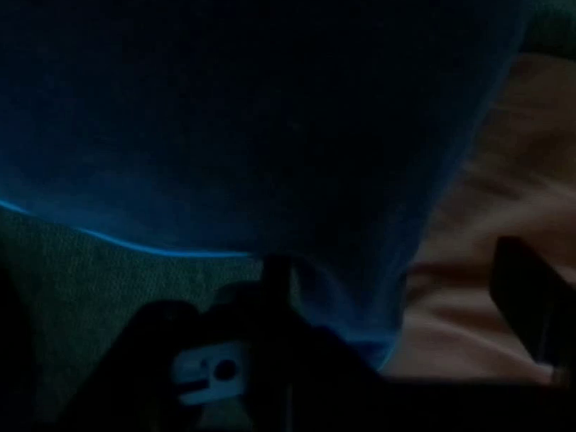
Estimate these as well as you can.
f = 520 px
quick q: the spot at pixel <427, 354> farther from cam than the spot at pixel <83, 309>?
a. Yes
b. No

b. No

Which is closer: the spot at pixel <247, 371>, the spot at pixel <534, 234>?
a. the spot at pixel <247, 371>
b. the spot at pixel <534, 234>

a. the spot at pixel <247, 371>

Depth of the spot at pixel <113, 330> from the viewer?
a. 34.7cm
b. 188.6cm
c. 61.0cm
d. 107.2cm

a. 34.7cm

